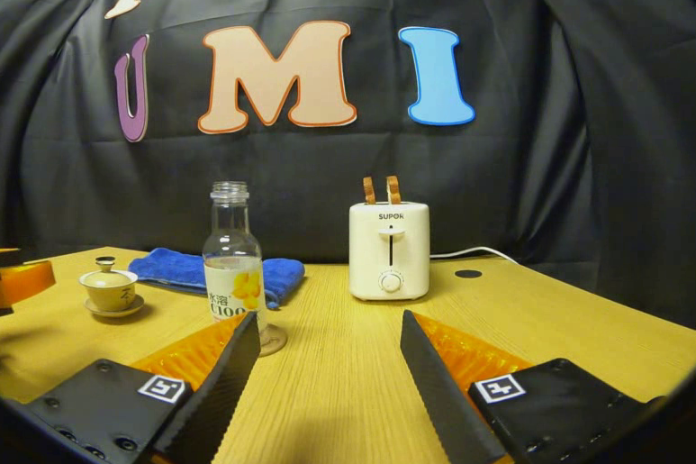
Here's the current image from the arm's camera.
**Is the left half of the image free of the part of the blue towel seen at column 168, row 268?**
no

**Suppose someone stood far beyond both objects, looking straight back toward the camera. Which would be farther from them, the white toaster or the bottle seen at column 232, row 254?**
the bottle

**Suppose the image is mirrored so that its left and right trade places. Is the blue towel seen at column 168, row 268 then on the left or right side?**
right

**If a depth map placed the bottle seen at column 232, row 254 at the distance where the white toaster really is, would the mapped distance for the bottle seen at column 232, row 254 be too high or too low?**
too high

